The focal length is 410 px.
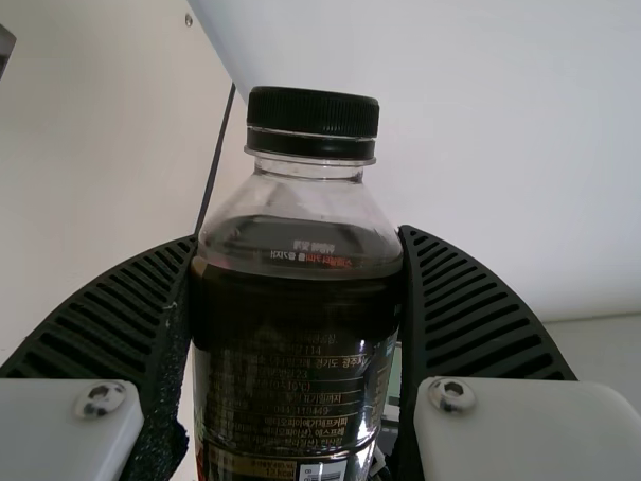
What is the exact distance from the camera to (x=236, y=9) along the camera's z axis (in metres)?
0.57

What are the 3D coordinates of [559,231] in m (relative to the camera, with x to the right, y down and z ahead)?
(0.585, -0.022, 1.001)

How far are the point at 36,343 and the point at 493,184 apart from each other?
90.4cm

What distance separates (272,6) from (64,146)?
1.135 ft

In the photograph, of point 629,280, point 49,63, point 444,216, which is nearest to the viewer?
point 49,63

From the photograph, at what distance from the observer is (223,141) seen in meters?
0.65

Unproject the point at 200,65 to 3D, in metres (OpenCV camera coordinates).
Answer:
(-0.164, -0.241, 0.559)

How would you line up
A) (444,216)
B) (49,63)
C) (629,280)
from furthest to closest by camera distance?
(629,280) → (444,216) → (49,63)

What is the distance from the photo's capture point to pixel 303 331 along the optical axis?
0.10 meters

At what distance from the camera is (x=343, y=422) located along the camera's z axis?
107 millimetres

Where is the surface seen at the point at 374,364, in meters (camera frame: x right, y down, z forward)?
(0.014, 0.032, 0.108)

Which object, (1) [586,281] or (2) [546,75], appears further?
(1) [586,281]

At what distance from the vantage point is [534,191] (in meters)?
0.86

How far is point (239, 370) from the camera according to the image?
4.00 inches

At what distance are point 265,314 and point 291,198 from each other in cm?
3.0

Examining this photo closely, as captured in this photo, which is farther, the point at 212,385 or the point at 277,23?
the point at 277,23

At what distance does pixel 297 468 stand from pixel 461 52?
0.61m

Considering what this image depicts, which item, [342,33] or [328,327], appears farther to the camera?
[342,33]

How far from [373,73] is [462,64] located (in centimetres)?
13.5

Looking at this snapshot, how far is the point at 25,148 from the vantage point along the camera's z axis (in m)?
0.33

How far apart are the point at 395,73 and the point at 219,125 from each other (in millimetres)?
288

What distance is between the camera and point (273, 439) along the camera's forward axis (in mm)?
104

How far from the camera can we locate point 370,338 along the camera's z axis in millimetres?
104
